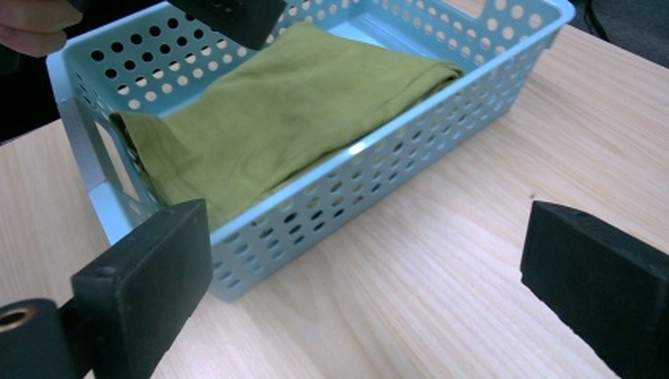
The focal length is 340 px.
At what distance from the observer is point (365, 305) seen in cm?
20.7

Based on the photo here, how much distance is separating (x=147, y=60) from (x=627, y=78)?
0.408 m

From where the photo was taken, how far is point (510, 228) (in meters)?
0.227

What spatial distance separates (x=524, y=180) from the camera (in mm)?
245

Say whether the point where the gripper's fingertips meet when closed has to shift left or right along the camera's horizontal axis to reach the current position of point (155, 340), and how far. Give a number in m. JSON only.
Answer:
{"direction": "left", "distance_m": 0.043}

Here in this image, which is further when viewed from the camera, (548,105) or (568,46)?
(568,46)

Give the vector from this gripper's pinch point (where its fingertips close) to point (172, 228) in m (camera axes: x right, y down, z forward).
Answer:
(-0.042, 0.002, -0.041)

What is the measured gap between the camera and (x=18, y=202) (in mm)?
272

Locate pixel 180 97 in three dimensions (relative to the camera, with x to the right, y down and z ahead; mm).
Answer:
(-140, -84, 311)

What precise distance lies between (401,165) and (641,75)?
0.250m

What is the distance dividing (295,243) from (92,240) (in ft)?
0.519

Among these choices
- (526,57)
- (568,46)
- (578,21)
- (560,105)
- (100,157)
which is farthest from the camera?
(578,21)

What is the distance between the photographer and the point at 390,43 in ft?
1.121

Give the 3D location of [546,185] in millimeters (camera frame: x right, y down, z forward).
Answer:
(151, -2, 242)

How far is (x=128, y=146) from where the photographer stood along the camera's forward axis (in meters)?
0.241

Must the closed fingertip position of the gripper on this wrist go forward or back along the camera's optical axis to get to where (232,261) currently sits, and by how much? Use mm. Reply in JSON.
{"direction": "forward", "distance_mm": 62}

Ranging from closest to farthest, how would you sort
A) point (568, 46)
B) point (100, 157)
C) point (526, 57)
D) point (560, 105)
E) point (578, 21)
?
point (100, 157) → point (526, 57) → point (560, 105) → point (568, 46) → point (578, 21)

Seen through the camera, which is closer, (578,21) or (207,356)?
(207,356)

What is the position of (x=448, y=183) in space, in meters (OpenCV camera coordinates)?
(0.083, -0.004, 0.249)

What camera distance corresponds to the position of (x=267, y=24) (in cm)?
13.3

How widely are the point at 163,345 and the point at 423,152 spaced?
7.57 inches

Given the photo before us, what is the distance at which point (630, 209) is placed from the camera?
0.227 metres

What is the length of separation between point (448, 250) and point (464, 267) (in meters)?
0.014

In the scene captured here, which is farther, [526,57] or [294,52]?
[294,52]

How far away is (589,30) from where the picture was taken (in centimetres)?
137.6

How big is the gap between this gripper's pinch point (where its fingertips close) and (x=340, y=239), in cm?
12.3

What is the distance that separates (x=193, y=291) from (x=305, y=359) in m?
0.136
